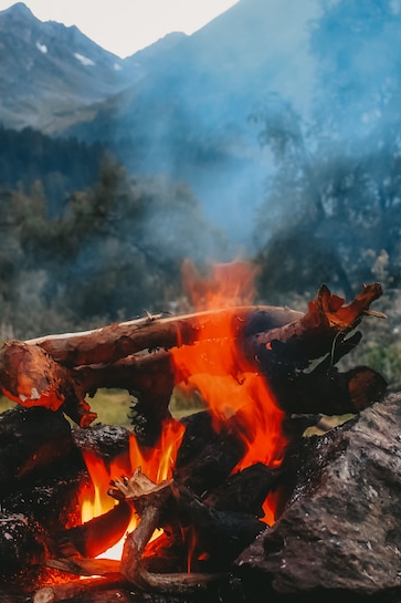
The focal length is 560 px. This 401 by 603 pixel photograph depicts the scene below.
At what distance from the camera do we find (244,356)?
3.63 meters

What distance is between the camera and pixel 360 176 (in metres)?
13.5

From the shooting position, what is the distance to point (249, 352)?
3593 millimetres

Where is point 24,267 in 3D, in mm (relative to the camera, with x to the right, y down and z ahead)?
(-4297, -839, 13611)

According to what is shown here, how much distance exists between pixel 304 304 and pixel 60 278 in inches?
241

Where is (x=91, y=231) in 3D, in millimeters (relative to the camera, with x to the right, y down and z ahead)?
(-2840, -1808, 14432)

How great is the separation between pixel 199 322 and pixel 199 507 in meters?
1.24

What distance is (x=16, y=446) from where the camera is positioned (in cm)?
319

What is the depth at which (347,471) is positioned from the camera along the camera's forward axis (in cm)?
250

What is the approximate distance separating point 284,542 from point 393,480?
2.02 ft

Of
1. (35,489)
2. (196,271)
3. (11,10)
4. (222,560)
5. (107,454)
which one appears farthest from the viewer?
(11,10)

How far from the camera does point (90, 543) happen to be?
9.70 feet

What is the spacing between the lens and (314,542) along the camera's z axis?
7.25 ft

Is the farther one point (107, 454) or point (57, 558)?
point (107, 454)

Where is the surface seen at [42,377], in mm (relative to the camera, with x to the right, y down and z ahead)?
(-900, 434, 3183)

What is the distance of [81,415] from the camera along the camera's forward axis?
3564 millimetres

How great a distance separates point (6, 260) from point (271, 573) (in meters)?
12.4

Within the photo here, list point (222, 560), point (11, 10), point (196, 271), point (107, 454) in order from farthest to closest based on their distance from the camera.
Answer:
point (11, 10) → point (196, 271) → point (107, 454) → point (222, 560)

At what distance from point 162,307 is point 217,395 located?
989cm

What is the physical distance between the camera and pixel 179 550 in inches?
113

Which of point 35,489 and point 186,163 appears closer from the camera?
point 35,489

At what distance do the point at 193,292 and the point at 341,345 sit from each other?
1.25m

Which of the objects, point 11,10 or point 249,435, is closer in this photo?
point 249,435
